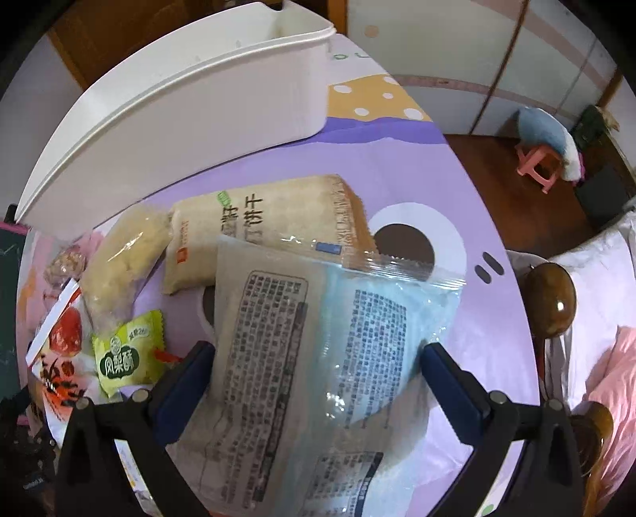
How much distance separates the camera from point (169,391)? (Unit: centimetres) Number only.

6.4

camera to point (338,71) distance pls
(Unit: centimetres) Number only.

19.1

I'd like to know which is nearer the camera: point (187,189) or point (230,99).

point (230,99)

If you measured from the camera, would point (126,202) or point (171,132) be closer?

point (171,132)

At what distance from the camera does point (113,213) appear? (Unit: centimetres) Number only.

15.2

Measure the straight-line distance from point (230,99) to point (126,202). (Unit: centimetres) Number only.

12.5

